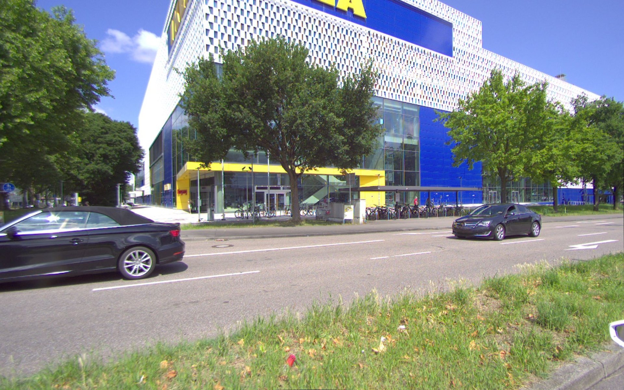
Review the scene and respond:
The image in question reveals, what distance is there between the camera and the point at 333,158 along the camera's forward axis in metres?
20.3

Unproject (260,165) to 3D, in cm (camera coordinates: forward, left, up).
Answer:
(3585, 600, 342)

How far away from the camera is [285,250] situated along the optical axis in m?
9.05

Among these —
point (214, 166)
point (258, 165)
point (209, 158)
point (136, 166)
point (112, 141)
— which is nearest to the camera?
point (209, 158)

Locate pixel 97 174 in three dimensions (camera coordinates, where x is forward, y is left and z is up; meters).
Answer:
(57.31, 38.87, 3.99)

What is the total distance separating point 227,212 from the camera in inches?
1203

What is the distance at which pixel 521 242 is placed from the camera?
10376 millimetres

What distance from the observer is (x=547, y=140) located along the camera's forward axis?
100 ft

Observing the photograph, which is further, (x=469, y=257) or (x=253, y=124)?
(x=253, y=124)

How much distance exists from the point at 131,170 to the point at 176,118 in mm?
61588

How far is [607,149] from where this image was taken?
115 ft

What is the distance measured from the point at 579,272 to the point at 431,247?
13.7 feet

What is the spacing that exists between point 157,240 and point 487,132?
1242 inches

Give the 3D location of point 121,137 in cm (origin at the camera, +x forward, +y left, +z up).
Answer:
(5855, 3540, 1055)

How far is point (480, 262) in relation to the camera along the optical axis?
679 centimetres

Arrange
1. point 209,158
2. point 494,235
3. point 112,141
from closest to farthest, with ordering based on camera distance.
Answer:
1. point 494,235
2. point 209,158
3. point 112,141

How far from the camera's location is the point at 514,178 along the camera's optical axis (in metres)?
31.2

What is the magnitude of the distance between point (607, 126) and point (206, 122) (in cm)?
5139

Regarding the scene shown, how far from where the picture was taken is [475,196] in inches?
2280

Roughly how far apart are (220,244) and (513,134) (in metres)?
31.5

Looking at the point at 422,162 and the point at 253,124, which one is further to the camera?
the point at 422,162

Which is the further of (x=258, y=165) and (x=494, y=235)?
(x=258, y=165)

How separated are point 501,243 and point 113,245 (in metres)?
10.4
